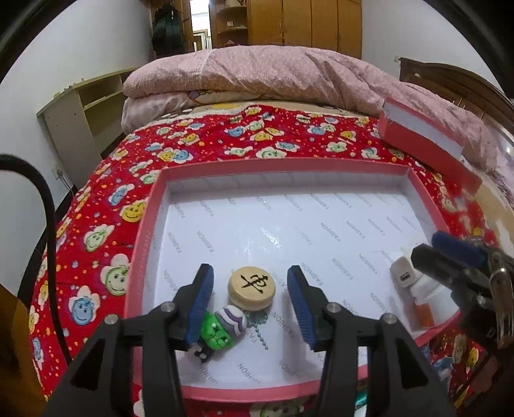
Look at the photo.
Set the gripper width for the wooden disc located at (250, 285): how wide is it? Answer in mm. Close to 29 mm.
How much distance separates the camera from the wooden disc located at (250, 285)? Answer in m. Depth: 0.120 m.
